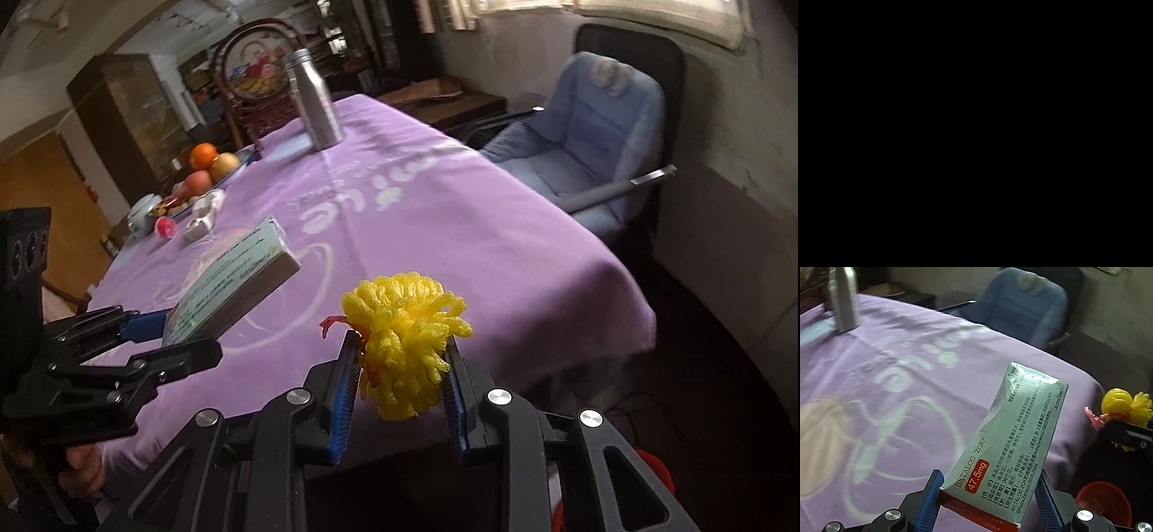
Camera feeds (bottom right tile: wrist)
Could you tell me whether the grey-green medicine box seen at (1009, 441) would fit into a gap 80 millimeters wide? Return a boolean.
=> true
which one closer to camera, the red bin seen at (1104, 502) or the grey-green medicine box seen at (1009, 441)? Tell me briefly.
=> The grey-green medicine box is nearer.
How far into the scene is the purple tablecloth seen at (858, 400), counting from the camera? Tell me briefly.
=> Roughly 251 millimeters.
